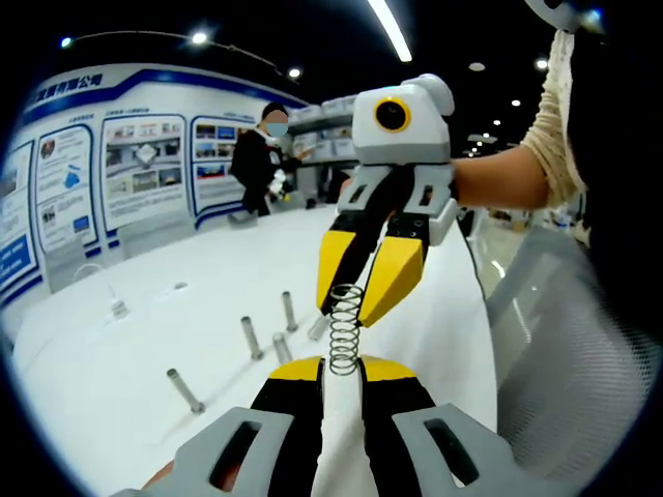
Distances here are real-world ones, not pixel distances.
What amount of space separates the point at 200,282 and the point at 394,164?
477 millimetres

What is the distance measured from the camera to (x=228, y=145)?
2129mm

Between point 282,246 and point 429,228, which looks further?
point 282,246

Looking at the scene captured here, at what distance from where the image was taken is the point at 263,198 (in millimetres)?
1477

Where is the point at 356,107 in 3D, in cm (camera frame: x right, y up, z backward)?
(1.5, 11.1, -13.9)

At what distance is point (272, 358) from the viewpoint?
23.5 centimetres

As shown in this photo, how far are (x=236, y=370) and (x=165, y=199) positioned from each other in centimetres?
216.6

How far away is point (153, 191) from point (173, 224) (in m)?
1.142

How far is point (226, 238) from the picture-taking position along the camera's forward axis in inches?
32.87

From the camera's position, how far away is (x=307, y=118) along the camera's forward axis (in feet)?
8.063

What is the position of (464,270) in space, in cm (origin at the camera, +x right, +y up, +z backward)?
(29.5, -3.9, -44.5)

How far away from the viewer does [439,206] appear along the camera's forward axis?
11.7 centimetres

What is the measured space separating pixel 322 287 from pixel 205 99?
8.959ft

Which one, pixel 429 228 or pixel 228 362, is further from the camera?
pixel 228 362

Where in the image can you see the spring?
[346,329]

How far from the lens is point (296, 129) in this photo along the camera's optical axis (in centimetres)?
278.8

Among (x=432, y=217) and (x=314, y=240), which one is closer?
(x=432, y=217)

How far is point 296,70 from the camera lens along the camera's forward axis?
215.9 centimetres
